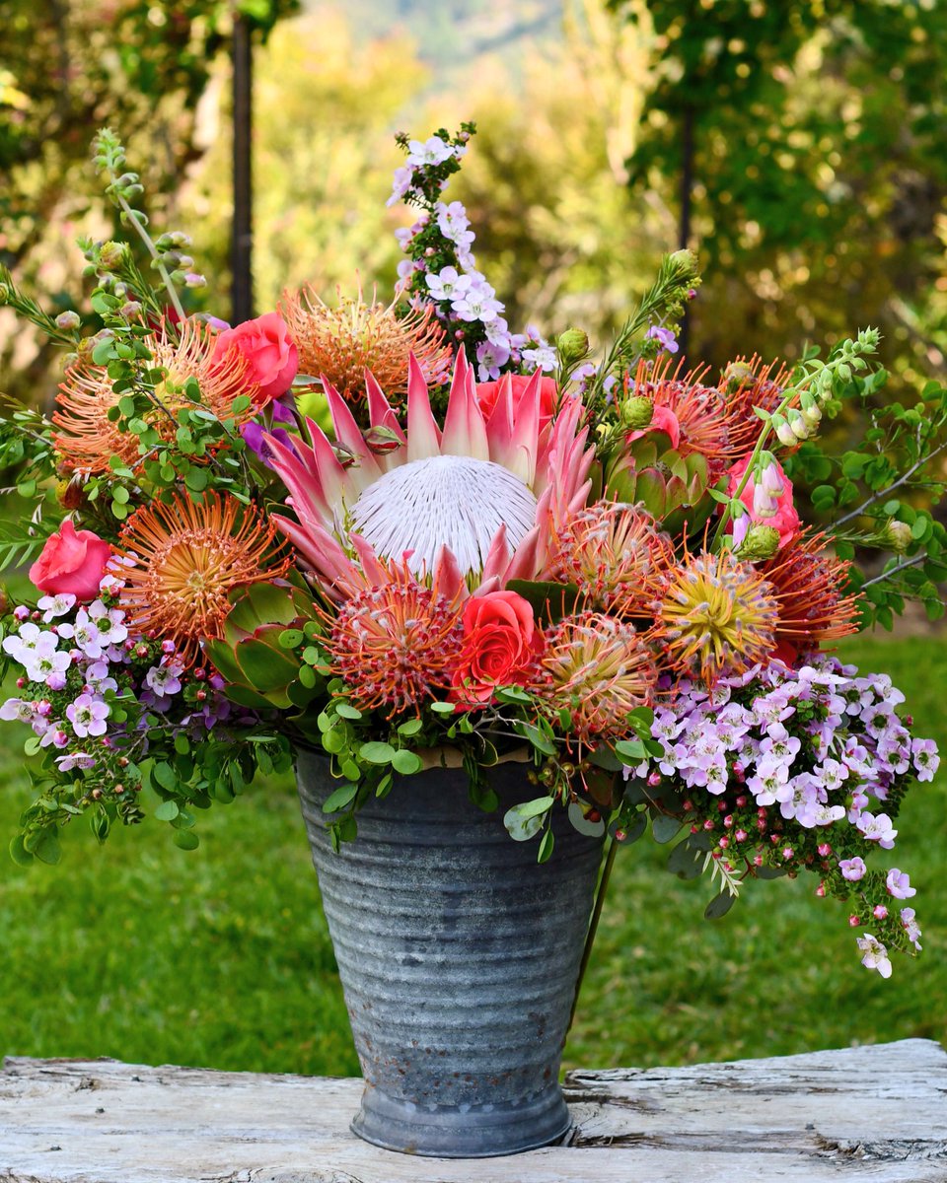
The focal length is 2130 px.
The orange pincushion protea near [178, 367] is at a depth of 130.9cm.
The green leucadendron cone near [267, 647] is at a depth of 122.3cm.
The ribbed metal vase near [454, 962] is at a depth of 132.7cm.
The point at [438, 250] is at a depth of 146.0cm.
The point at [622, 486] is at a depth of 130.6cm.
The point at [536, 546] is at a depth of 125.2cm.
